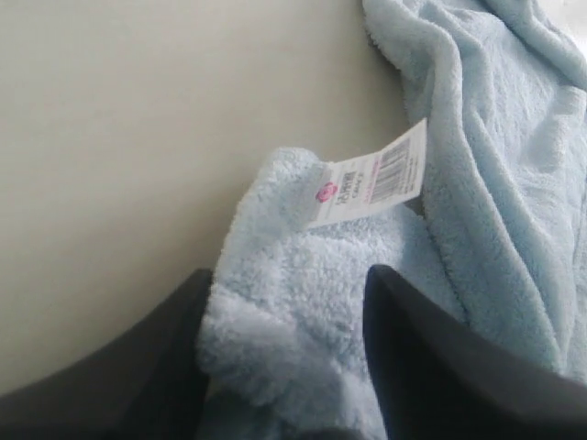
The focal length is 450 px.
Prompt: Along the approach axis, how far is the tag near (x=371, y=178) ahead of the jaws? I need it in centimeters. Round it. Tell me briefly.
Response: About 4 centimetres, forward only.

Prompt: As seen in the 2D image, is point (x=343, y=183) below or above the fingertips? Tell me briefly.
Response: Point (x=343, y=183) appears above the fingertips in the 2D image.

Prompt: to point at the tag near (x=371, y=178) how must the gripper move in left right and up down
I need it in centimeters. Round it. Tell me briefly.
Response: You'd go 2 centimetres to the right and 3 centimetres up.

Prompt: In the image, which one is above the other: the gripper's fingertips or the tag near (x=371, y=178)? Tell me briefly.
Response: The tag near (x=371, y=178) appears above the gripper's fingertips in the image.

